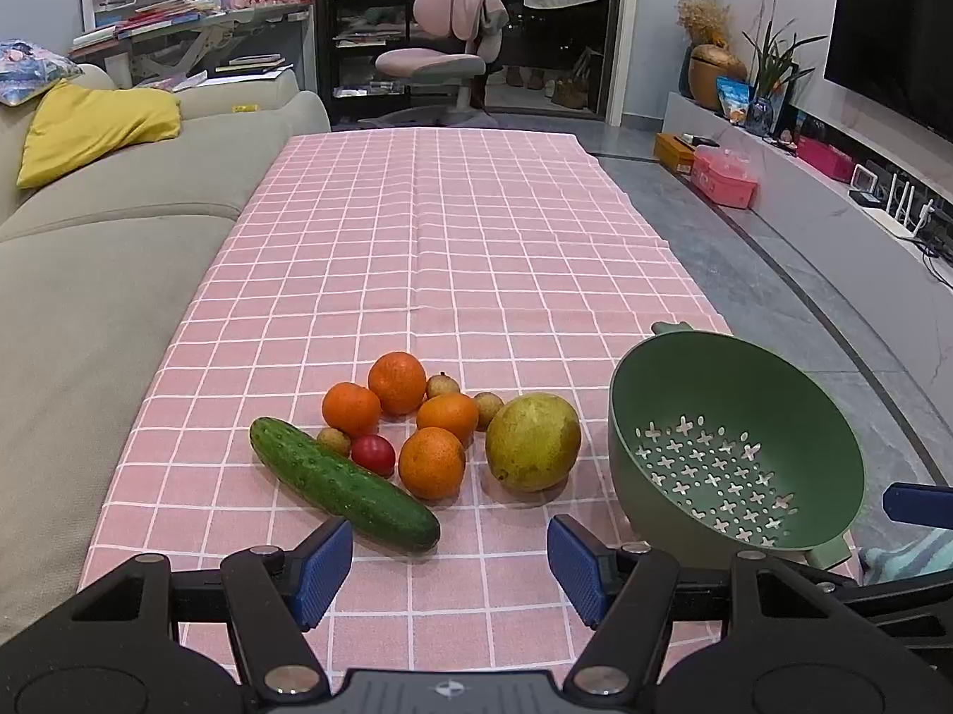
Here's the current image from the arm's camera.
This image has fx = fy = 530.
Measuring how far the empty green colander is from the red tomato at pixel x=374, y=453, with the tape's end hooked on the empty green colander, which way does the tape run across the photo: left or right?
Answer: Left.
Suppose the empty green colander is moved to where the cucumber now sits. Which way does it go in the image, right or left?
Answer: Left.
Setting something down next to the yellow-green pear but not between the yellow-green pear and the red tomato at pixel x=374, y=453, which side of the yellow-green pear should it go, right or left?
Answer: Right.
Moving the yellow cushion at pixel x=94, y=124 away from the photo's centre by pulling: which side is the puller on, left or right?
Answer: Left.
